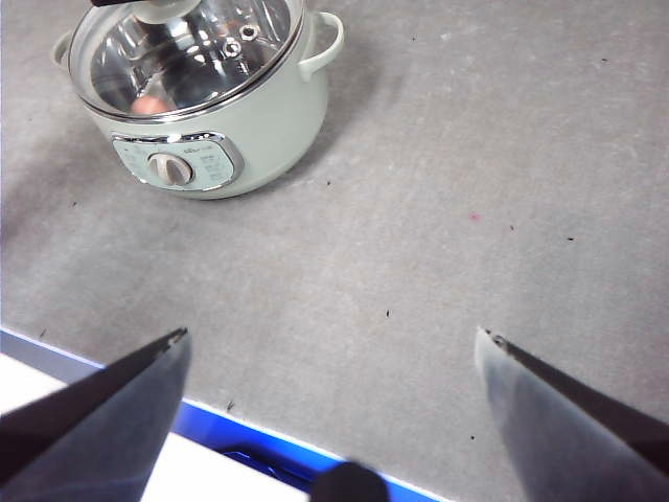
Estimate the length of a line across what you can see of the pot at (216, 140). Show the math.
Actual size ≈ 23.4 cm
Edges: (82, 99), (327, 99)
Size in pixels = 327 - 82 = 245 px
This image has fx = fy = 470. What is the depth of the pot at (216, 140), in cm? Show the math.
Distance from the camera = focal length × actual size / size in pixels = 470 × 23.4 / 245 = 44.9 cm
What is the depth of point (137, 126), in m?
0.411
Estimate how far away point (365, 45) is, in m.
0.602
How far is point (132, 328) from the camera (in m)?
0.461
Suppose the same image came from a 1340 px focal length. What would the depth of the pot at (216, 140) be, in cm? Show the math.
Distance from the camera = focal length × actual size / size in pixels = 1340 × 23.4 / 245 = 128.0 cm
